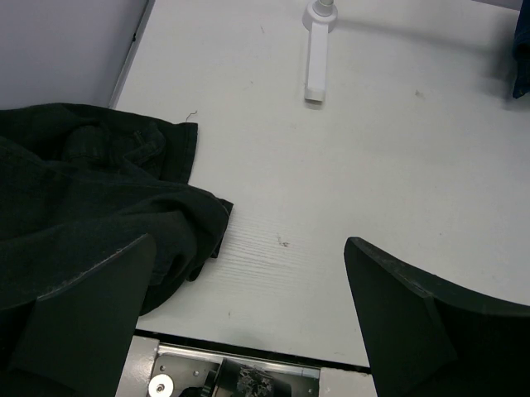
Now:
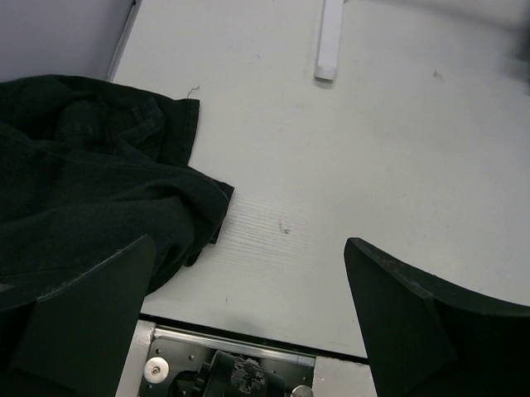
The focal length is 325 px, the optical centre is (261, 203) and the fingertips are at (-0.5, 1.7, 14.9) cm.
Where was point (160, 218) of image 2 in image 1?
[164, 230]
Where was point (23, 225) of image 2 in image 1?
[33, 240]
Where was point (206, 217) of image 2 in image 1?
[208, 230]
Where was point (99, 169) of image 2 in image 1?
[105, 187]
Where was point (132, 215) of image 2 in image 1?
[138, 228]
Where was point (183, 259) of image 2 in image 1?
[186, 272]
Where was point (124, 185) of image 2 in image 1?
[129, 201]
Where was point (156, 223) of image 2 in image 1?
[161, 235]
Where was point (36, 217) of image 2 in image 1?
[45, 232]
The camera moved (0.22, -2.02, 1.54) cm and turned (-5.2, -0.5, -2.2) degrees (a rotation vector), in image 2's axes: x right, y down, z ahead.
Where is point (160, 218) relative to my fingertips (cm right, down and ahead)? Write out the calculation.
Match in image 1: (164, 230)
Lens distortion: small
With the camera's turn undone = (164, 230) rotated by (5.2, 0.5, 2.2) degrees = (167, 197)
Disparity in y = 197 - 218 = -21 px
Pixels from centre = 197 - 203 = -6 px
Depth = (focal length · move down - pixels from centre · move ahead) / disparity = (325 · (-2.02) - (-6) · 1.54) / (-21) = (-656.5 - (-9.24)) / (-21) = -647.26 / (-21) = 30.8 cm
Right of the camera = (x - centre x) · depth / focal length = (160 - 261) · 30.8 / 325 = -9.6 cm
Down from the camera = (y - centre y) · depth / focal length = (218 - 203) · 30.8 / 325 = 1.4 cm
From the fingertips = (right, down, depth) - fingertips = (-9.6, 1.4, 30.8) - (-0.5, 1.7, 14.9) = (-9.1, -0.3, 15.9) cm
Between the fingers? no
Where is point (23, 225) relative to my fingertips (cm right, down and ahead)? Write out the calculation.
Match in image 1: (33, 240)
Lens distortion: small
With the camera's turn undone = (33, 240) rotated by (5.2, 0.5, 2.2) degrees = (38, 202)
Disparity in y = 202 - 225 = -23 px
Pixels from centre = 202 - 203 = -1 px
Depth = (focal length · move down - pixels from centre · move ahead) / disparity = (325 · (-2.02) - (-1) · 1.54) / (-23) = (-656.5 - (-1.54)) / (-23) = -654.96 / (-23) = 28.5 cm
Right of the camera ≈ -21.2 cm
Down from the camera ≈ 1.9 cm
From the fingertips = (right, down, depth) - fingertips = (-21.2, 1.9, 28.5) - (-0.5, 1.7, 14.9) = (-20.7, 0.2, 13.6) cm
Between the fingers? no
